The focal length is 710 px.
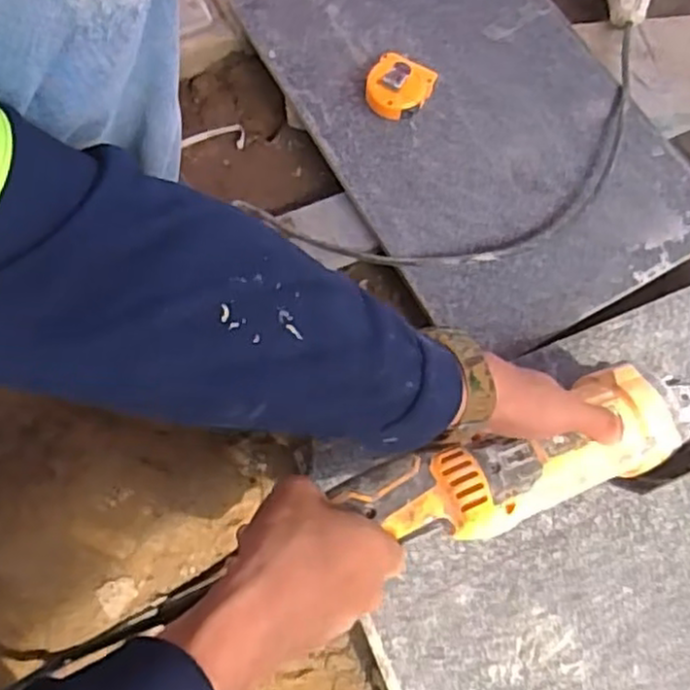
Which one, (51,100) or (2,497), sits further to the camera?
(2,497)

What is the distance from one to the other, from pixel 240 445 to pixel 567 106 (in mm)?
447

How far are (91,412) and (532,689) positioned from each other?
0.41 metres

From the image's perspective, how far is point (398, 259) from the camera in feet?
2.07

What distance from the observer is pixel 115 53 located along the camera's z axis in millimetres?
256

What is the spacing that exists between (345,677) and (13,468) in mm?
319

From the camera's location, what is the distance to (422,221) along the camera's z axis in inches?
25.47

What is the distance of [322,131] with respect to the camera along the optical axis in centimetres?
66.7

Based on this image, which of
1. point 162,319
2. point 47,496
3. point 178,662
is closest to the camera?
point 162,319

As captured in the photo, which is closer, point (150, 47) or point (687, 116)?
point (150, 47)

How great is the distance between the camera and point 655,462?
1.664ft

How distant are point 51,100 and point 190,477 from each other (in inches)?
15.17

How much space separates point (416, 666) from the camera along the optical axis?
51.7 centimetres

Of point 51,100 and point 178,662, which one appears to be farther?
point 178,662

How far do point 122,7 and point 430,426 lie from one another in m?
0.27

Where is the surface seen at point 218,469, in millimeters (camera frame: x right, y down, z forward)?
(-105, 101, 592)

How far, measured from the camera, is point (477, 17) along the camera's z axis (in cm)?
69.7

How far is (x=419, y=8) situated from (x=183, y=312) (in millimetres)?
566

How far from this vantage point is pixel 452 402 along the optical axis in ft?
1.35

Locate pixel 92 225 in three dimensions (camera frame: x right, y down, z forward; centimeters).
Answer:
(-8.1, -3.8, 22.2)

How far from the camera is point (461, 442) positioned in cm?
45.4

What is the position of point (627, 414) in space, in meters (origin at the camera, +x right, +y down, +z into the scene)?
(0.189, 0.045, 0.486)

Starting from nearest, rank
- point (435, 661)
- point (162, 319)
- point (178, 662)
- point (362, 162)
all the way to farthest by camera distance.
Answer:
point (162, 319) → point (178, 662) → point (435, 661) → point (362, 162)
